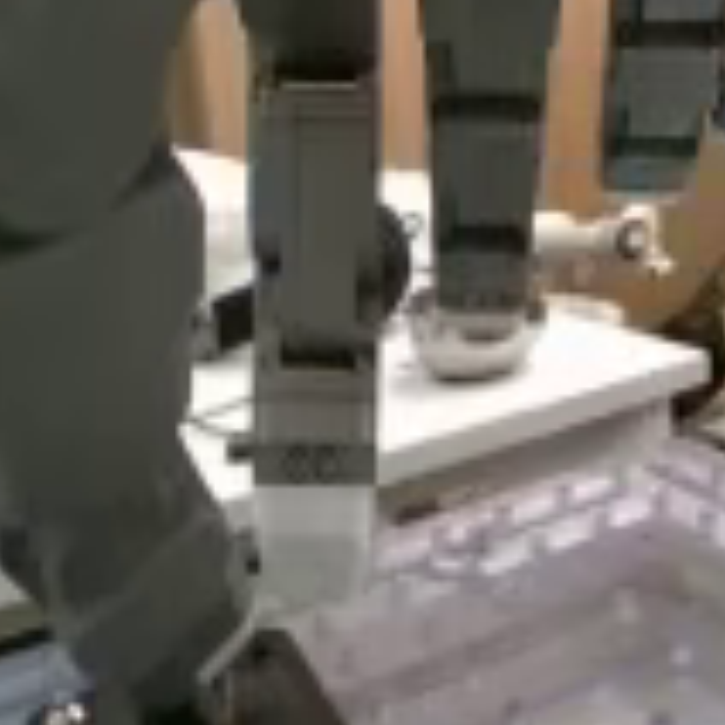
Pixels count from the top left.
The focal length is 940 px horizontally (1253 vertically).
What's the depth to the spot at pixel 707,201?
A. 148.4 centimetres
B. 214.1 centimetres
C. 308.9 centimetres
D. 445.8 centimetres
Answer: C. 308.9 centimetres
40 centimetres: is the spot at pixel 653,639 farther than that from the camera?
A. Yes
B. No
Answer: B. No
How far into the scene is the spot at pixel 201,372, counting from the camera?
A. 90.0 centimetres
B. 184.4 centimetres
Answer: A. 90.0 centimetres
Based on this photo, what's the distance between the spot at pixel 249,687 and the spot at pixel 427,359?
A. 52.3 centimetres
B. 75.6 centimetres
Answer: A. 52.3 centimetres
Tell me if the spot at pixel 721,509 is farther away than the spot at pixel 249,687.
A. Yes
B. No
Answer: A. Yes
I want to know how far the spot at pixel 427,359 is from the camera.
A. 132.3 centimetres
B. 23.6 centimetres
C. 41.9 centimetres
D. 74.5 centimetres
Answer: D. 74.5 centimetres
